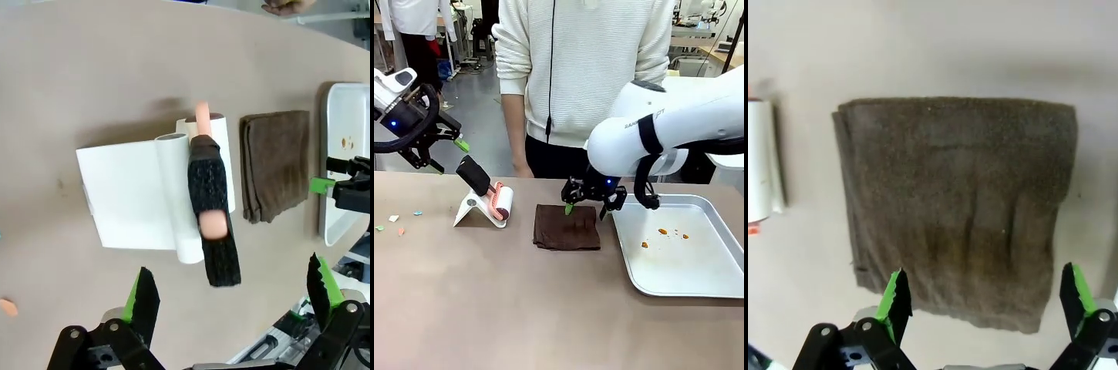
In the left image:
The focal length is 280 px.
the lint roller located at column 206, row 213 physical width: 0.8in
